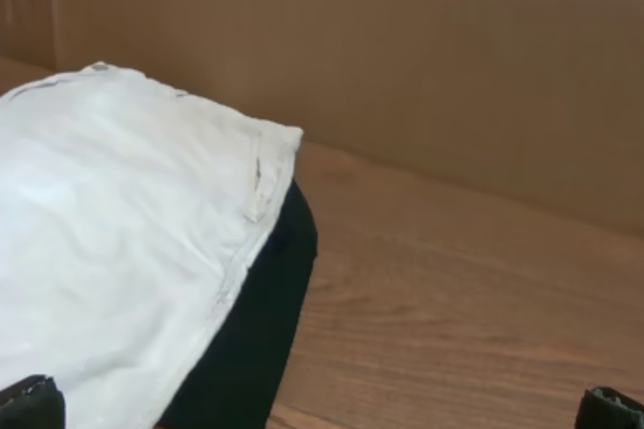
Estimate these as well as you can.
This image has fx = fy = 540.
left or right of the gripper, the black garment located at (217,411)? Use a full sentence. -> In the photo, the black garment located at (217,411) is found to the left of the gripper.
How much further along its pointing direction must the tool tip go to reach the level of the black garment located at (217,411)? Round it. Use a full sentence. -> The black garment located at (217,411) lies ahead of the gripper tips, along the gripper axis, by 0.14 m.
